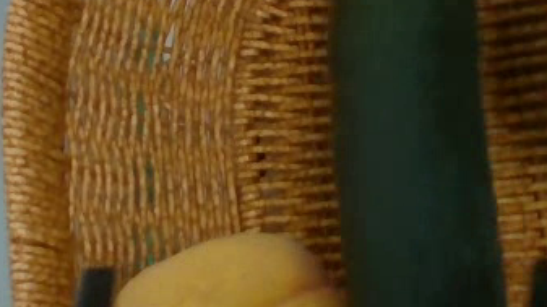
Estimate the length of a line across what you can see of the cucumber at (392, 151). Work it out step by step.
Physical span ≈ 3.4 cm
Opposite edges: (335, 157), (485, 142)
Apparent span = √((485 − 335)² + (157 − 142)²) = 151 px
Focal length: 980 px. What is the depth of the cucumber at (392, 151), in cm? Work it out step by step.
Distance = focal length × physical span ÷ apparent span = 980 × 3.4 ÷ 151 = 22.1 cm
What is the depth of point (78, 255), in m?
0.288
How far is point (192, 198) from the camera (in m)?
0.298
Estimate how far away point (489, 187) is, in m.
0.221
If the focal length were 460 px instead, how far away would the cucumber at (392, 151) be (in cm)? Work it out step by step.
Distance = focal length × physical span ÷ apparent span = 460 × 3.4 ÷ 151 = 10.4 cm
